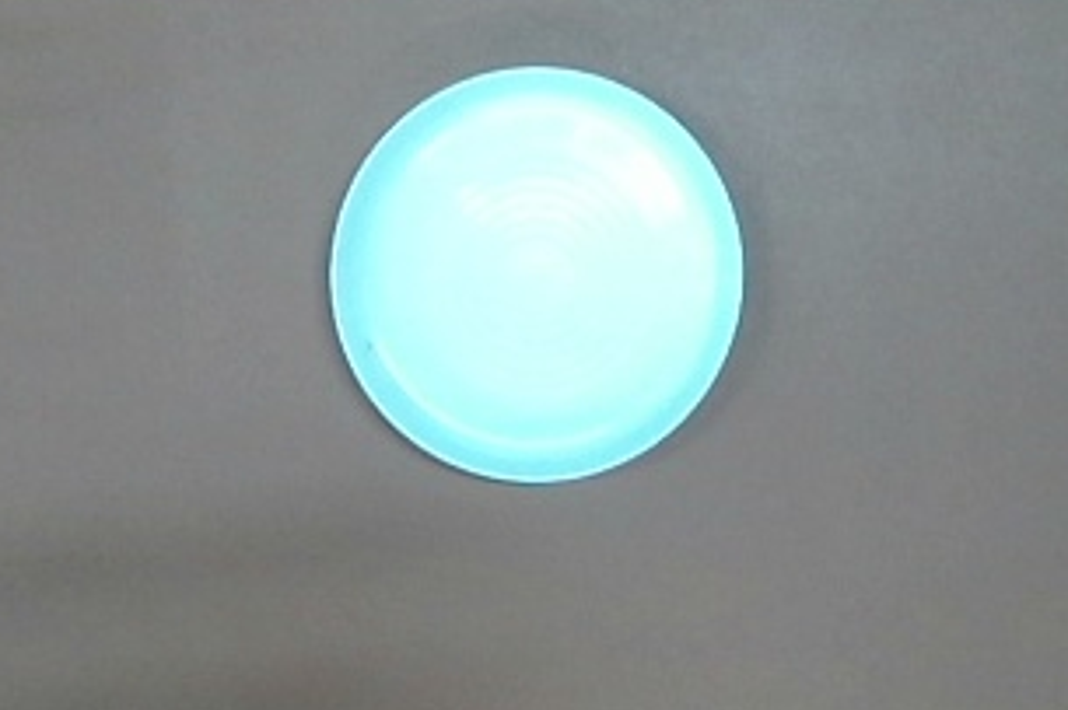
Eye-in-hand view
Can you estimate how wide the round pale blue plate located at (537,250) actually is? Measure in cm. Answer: I'd say 18.7 cm.
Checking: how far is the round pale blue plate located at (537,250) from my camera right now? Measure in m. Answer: I'd say 0.622 m.
